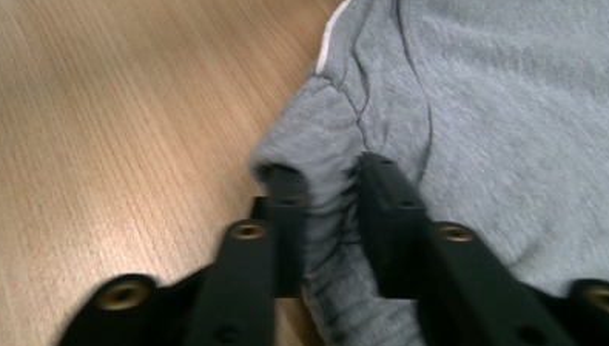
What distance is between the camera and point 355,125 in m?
0.11

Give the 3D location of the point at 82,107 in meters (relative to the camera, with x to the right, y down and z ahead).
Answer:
(-0.081, -0.024, 0.121)

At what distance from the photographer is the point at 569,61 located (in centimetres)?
14.0

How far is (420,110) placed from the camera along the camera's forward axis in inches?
4.59

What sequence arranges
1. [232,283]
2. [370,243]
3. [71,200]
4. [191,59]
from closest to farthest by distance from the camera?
1. [232,283]
2. [370,243]
3. [71,200]
4. [191,59]

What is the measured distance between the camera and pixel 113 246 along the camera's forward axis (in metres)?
0.10

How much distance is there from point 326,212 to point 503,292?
0.163 ft

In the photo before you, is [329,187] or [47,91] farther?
[47,91]

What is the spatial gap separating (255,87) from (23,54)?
8.8 centimetres

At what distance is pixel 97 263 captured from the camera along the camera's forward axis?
101 millimetres

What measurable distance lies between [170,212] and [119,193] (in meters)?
0.02

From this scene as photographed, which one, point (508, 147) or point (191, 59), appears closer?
point (508, 147)

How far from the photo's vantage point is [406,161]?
0.349 feet

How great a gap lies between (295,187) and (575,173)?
99 millimetres

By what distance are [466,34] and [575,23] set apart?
6.8 cm

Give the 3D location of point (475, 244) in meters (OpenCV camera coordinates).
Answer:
(0.033, 0.014, 0.065)

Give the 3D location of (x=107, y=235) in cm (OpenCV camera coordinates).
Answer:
(-6.2, 1.9, 10.4)

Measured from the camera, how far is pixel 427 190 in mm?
102

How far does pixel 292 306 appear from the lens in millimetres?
87

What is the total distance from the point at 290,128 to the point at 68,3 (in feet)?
0.38

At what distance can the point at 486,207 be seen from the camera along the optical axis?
0.333 ft

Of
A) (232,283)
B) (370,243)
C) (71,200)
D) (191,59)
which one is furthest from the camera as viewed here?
(191,59)

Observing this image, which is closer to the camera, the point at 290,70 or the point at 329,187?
the point at 329,187
